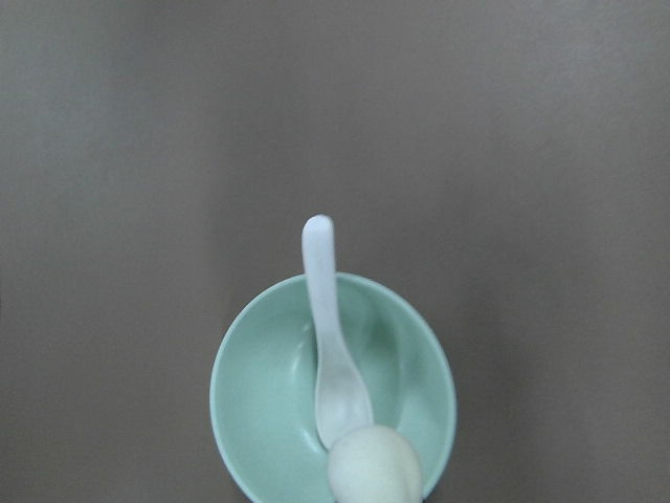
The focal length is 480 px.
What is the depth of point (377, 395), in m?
0.296
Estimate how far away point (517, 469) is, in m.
0.273
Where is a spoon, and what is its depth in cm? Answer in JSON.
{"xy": [333, 347], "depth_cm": 28.2}
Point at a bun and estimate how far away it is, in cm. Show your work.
Pixel: (374, 467)
Edge pixels: (328, 464), (419, 464)
Apparent size = 419 − 328 = 91 px
Real size ≈ 3.3 cm
Distance = focal length × real size ÷ apparent size = 480 × 3.3 ÷ 91 = 17.4 cm
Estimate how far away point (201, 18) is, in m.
0.387
